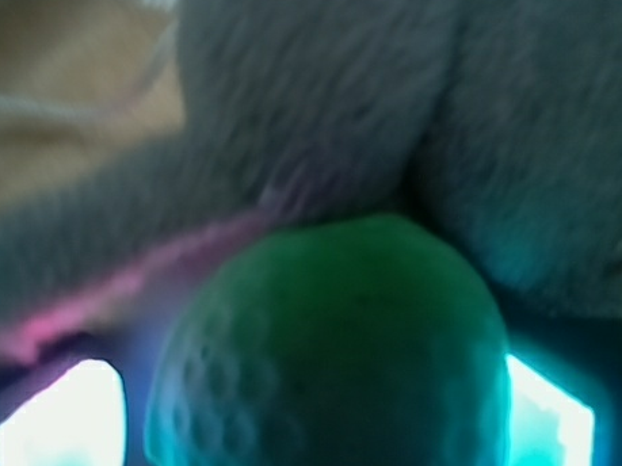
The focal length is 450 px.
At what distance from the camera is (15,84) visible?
2.40 inches

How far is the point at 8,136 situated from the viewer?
0.207 ft

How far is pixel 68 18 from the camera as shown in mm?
60

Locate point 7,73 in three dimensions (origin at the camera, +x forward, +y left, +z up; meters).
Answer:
(0.060, 0.045, 0.023)

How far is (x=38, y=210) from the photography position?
63mm

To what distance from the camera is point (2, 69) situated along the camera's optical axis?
0.196 ft

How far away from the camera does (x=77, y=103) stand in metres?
0.063

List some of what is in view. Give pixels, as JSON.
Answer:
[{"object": "grey plush toy", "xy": [407, 88]}, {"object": "green ball", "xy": [331, 378]}]

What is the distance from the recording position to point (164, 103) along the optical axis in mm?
65

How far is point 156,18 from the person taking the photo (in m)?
0.062
